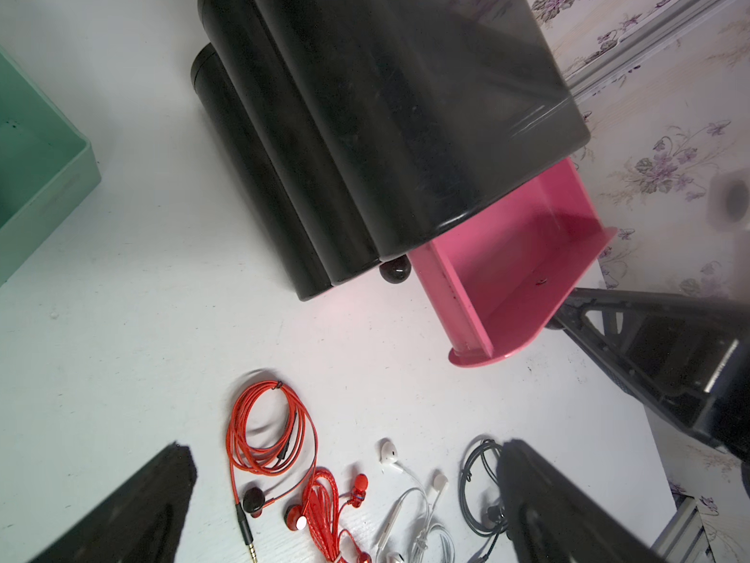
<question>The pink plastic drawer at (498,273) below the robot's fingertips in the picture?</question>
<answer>No.</answer>
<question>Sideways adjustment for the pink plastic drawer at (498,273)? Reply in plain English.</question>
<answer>To line the gripper up with the pink plastic drawer at (498,273), it needs to move 11 centimeters right.</answer>
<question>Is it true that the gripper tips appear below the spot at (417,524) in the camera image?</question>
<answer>No.</answer>
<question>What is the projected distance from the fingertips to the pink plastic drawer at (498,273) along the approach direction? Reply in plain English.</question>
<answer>The along-axis distance from the fingertips to the pink plastic drawer at (498,273) works out to 14 centimeters.</answer>
